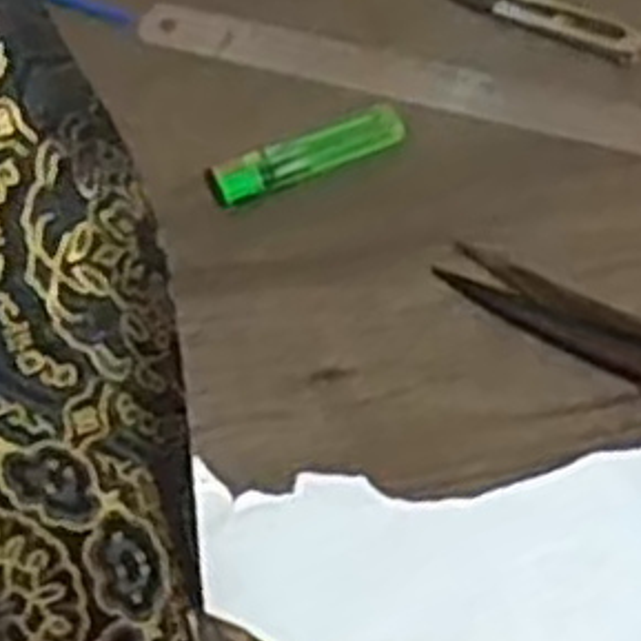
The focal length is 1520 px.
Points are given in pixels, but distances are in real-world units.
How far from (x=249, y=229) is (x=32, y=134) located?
0.367m

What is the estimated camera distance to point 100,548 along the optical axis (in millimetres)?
243

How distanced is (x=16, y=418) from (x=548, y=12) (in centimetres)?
49.2

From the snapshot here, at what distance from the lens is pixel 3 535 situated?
0.241m

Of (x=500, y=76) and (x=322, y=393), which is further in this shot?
(x=500, y=76)

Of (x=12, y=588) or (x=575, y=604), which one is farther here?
(x=575, y=604)

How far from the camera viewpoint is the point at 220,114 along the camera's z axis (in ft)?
2.134

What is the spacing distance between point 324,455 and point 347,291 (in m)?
0.076

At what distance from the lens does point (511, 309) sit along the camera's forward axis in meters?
0.583

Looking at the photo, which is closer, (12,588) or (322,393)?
(12,588)

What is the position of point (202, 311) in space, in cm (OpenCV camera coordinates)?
(-4.5, -0.3, 57.9)

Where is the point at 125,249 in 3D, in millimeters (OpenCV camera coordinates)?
(-31, -11, 245)

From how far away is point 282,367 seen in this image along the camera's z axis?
1.857 ft

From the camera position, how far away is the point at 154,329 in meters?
0.248

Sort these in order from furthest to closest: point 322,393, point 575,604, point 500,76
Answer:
point 500,76
point 322,393
point 575,604

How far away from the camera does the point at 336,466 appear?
1.769 feet

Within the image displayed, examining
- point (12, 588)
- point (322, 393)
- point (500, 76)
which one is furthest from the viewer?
point (500, 76)

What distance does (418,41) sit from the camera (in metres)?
0.680

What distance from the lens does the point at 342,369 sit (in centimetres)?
56.7

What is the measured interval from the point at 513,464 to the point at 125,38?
265 mm

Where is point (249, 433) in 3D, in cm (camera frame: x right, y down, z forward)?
(-2.6, 4.1, 54.7)

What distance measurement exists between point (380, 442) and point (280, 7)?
0.788 ft

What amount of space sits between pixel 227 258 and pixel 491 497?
0.475 ft
